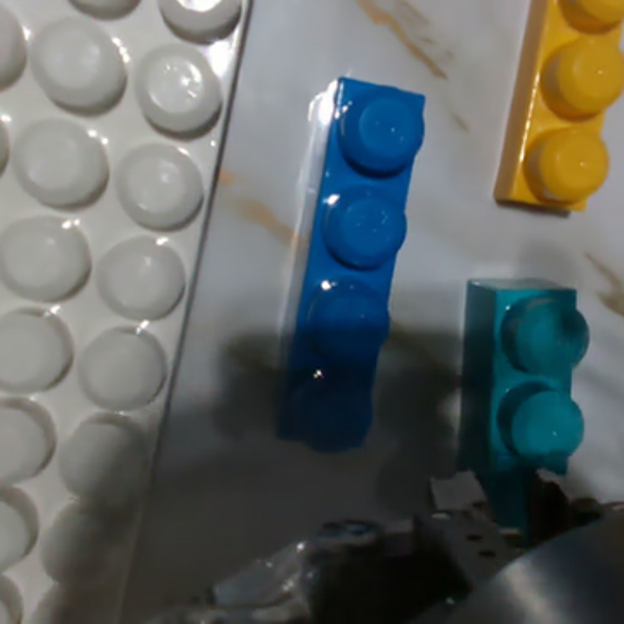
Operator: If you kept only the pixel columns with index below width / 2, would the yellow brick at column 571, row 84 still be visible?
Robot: No
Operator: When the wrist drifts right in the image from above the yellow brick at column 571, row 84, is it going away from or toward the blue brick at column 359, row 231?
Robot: Away from
